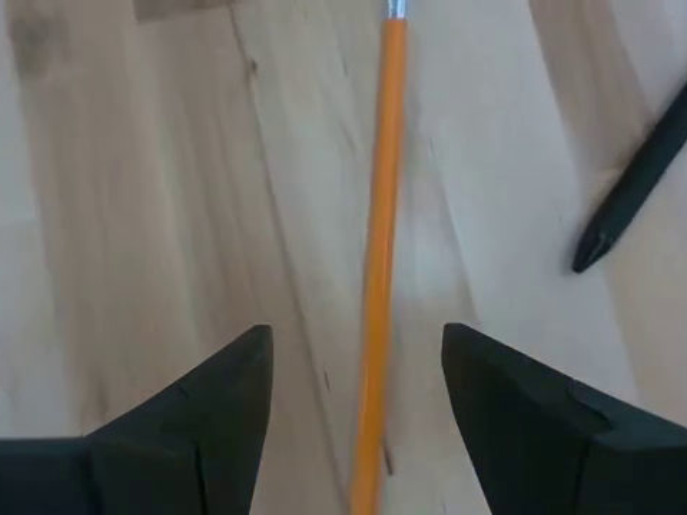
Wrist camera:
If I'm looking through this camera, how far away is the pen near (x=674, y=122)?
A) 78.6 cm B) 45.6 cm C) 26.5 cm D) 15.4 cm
D)
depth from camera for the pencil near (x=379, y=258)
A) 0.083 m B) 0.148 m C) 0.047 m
B)
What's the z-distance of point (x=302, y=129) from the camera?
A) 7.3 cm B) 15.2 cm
B)
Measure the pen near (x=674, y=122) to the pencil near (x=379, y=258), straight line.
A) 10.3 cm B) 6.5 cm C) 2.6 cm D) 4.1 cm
A)
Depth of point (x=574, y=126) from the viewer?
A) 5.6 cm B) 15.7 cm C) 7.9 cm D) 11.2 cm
B)
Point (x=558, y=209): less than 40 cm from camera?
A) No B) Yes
B)
